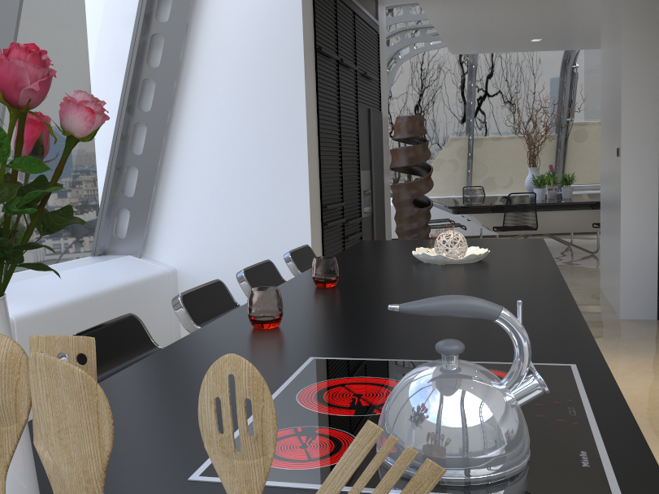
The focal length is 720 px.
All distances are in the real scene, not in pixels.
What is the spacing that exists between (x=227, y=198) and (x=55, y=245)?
113 centimetres

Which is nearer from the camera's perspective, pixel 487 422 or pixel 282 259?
pixel 487 422

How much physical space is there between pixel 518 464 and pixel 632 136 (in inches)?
204

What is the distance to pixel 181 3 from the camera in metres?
4.67

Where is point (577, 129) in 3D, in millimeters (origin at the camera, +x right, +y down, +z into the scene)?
(4227, -2002, 12272)

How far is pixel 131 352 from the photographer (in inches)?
83.0

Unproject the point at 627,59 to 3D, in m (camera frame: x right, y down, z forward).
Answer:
(2.29, -1.44, 5.51)

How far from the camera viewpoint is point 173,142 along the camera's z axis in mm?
4892

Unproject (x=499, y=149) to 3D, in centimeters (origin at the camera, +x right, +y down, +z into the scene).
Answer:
(293, -167, 1242)

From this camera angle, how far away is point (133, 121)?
4.85m

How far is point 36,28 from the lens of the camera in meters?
3.79

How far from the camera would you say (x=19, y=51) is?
712mm

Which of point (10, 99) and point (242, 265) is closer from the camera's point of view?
point (10, 99)

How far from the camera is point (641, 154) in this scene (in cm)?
557

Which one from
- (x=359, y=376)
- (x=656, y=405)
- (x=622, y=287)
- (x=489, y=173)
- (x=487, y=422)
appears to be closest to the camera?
(x=487, y=422)

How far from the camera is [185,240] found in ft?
16.2

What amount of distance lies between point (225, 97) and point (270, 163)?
53 cm

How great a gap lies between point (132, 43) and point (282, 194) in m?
1.38

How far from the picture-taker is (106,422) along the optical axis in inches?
19.3

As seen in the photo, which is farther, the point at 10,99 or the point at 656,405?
the point at 656,405

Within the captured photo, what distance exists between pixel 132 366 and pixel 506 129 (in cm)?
1154

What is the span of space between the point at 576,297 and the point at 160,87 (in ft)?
13.8

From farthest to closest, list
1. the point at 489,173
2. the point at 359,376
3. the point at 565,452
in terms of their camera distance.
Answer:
the point at 489,173 → the point at 359,376 → the point at 565,452
